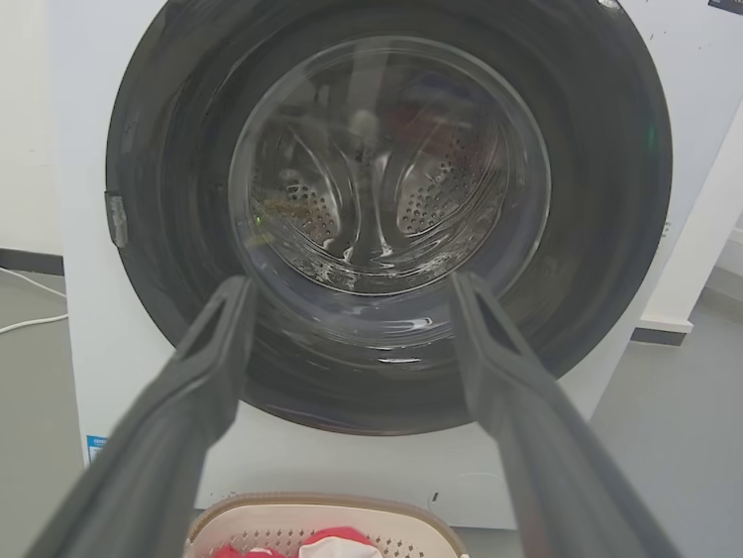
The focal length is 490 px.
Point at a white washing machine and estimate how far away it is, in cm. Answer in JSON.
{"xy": [388, 98], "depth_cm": 43.6}
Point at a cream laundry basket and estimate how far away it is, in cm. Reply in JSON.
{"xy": [261, 519], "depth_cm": 53.5}
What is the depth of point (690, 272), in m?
1.252
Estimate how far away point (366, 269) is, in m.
0.536
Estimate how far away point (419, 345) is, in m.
0.515
